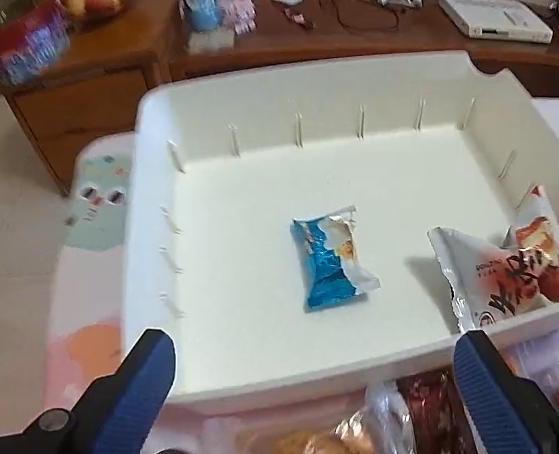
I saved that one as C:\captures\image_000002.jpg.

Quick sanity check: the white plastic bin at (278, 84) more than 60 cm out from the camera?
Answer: nope
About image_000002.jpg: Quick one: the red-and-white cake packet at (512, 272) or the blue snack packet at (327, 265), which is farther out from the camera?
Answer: the blue snack packet
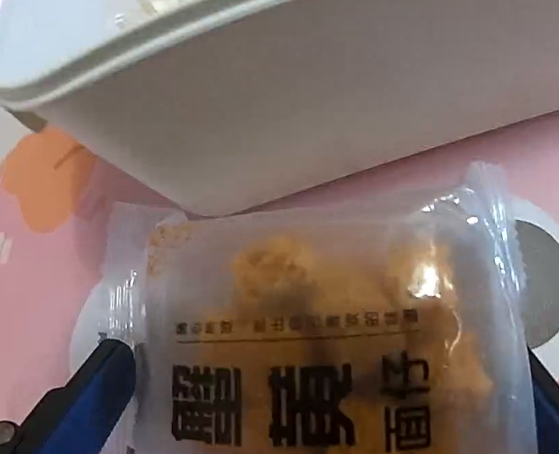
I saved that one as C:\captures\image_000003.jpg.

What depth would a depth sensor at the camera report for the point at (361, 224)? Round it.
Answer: 9 cm
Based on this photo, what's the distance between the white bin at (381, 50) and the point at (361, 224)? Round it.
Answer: 4 cm
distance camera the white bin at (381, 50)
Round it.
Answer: 7 cm
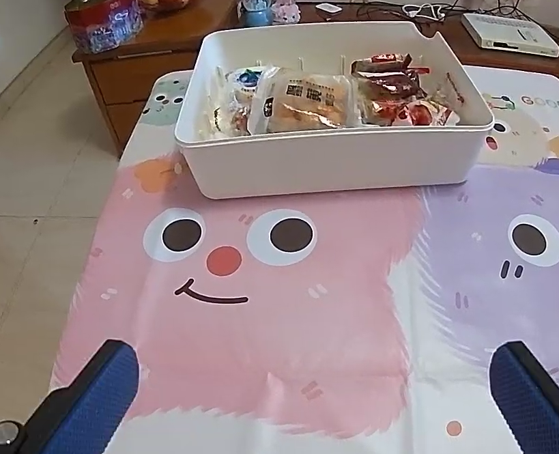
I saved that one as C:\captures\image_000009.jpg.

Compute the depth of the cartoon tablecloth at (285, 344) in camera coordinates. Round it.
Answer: 34 cm
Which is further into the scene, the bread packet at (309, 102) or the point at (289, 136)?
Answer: the bread packet at (309, 102)
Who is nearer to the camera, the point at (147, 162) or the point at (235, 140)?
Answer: the point at (235, 140)
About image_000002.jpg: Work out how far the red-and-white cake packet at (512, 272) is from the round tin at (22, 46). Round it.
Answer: 107 cm
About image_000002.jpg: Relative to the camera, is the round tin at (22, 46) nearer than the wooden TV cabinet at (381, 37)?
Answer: yep
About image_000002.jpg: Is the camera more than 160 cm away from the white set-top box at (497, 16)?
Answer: nope
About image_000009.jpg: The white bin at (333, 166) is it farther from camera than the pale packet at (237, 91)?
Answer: nope
